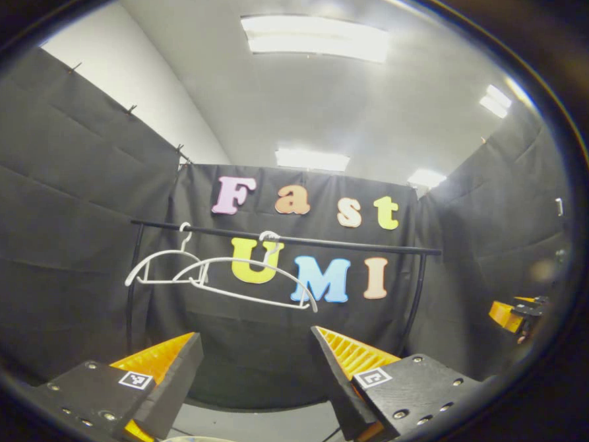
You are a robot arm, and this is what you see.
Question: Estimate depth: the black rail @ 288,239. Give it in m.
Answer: 0.562 m.

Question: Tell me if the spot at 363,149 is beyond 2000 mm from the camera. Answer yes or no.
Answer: Yes.

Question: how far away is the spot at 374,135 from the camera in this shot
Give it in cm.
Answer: 276.4 cm.

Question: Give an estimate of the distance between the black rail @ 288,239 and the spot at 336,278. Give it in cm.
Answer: 78.7 cm.

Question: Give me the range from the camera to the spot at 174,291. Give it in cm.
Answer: 107.9 cm.

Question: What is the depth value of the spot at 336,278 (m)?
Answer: 1.218 m.

